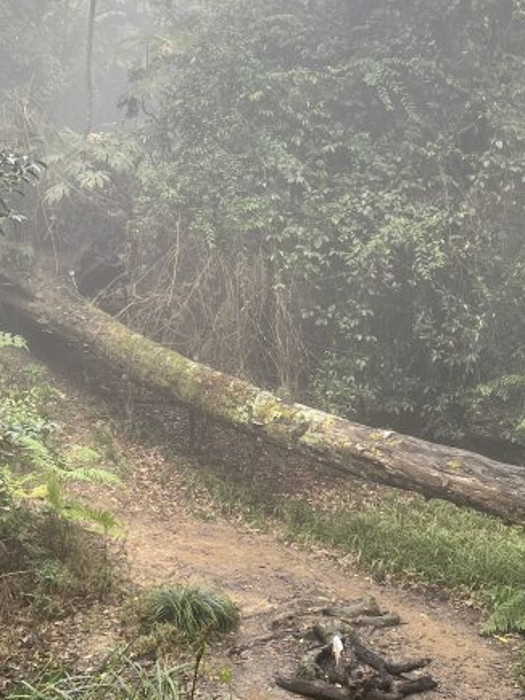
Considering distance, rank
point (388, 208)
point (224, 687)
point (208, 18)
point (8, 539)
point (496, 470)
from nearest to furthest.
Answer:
point (224, 687) < point (8, 539) < point (496, 470) < point (388, 208) < point (208, 18)

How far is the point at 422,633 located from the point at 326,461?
3.03m

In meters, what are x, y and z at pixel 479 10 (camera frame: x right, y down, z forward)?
(3.58, -5.61, 15.92)

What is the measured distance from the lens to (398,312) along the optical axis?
14775 mm

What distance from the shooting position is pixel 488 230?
49.0 feet

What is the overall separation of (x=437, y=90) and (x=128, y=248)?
5.94 metres

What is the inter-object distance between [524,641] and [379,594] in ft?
5.52

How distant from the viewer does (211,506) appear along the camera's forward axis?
11958mm

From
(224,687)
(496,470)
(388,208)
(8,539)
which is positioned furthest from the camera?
(388,208)

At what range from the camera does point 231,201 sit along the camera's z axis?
15.2 m

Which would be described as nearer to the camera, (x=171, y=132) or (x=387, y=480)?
(x=387, y=480)

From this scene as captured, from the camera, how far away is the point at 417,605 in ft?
31.2

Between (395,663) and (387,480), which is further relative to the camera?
(387,480)

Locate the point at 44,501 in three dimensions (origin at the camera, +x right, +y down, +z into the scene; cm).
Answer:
(-224, 157, 915)

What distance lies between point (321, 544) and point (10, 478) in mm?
4048

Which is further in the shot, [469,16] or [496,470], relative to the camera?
[469,16]

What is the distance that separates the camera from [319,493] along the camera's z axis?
12420mm

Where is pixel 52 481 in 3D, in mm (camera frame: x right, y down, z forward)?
(-2190, 1385, 9285)

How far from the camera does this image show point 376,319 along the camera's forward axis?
14645 mm

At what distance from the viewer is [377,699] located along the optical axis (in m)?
7.29

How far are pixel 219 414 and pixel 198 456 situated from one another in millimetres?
1025

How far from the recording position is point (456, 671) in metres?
7.98

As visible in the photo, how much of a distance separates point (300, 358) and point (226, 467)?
243cm
